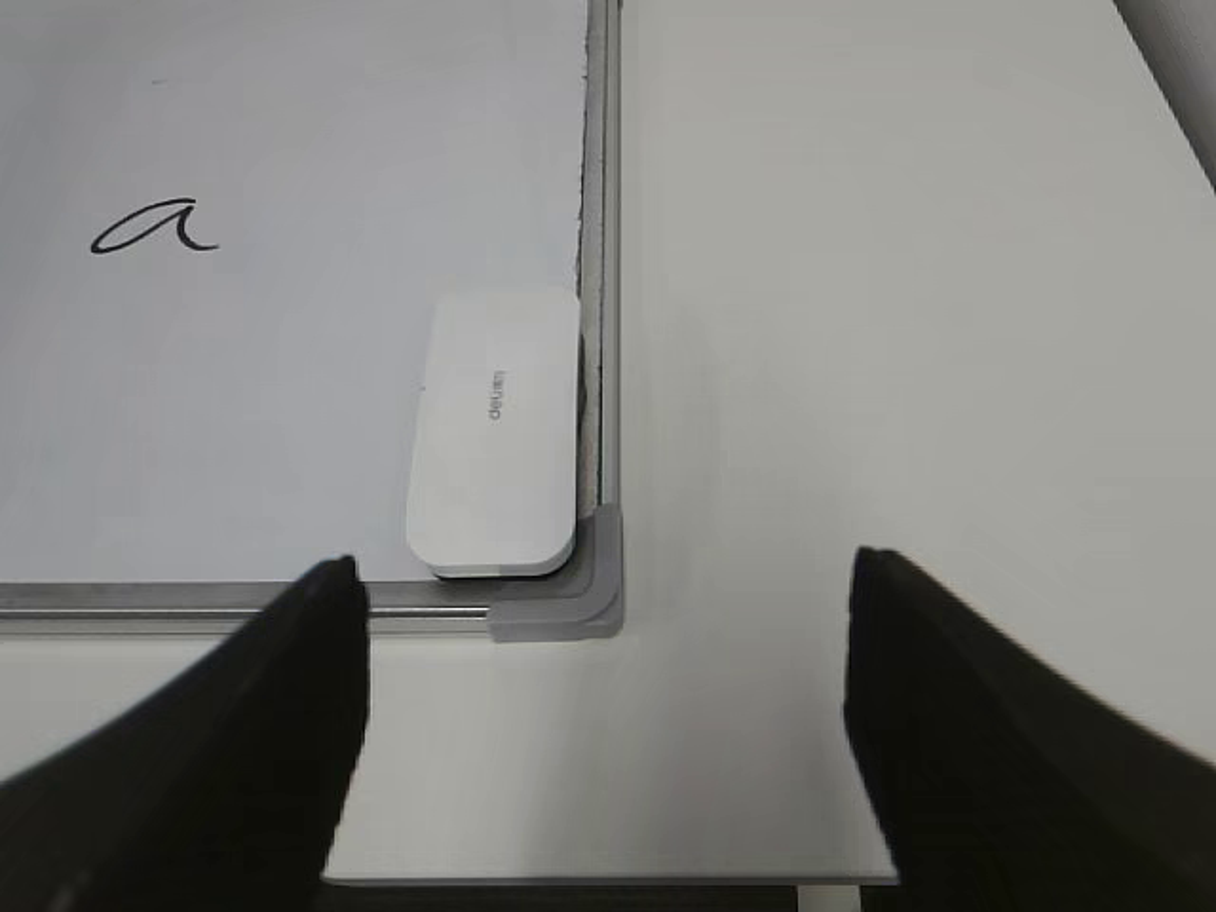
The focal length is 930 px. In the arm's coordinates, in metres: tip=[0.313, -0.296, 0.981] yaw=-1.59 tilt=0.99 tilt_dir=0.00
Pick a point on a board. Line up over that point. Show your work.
Board: pixel (284, 417)
Spot straight below the gripper: (606, 847)
Gap right in the picture: about -0.131 m
Gap up in the picture: about 0.166 m
Picture right, in the arm's axes = (cos(yaw), sin(yaw)) = (cos(-1.59), sin(-1.59)) = (-0.019, -1.000)
Picture up, in the arm's axes = (-sin(yaw), cos(yaw)) = (1.000, -0.019)
Move = gap right * picture right + gap up * picture up = -0.131 * (-0.019, -1.000) + 0.166 * (1.000, -0.019) = (0.168, 0.128) m
Target = tip + move = (0.313, -0.296) + (0.168, 0.128) = (0.481, -0.168) m
Distance to move = sqrt(0.168^2 + 0.128^2) = 0.211 m
Lined up to begin with (within 0.02 m)? 0.211 >= 0.02, so no
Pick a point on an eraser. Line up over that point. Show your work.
Eraser: pixel (494, 447)
Spot straight below the gripper: (606, 847)
Gap right in the picture: about -0.041 m
Gap up in the picture: about 0.135 m
Picture right, in the arm's axes = (cos(yaw), sin(yaw)) = (cos(-1.59), sin(-1.59)) = (-0.019, -1.000)
Picture up, in the arm's axes = (-sin(yaw), cos(yaw)) = (1.000, -0.019)
Move = gap right * picture right + gap up * picture up = -0.041 * (-0.019, -1.000) + 0.135 * (1.000, -0.019) = (0.136, 0.038) m
Target = tip + move = (0.313, -0.296) + (0.136, 0.038) = (0.449, -0.258) m
Distance to move = sqrt(0.136^2 + 0.038^2) = 0.141 m
Lined up to begin with (within 0.02 m)? 0.141 >= 0.02, so no
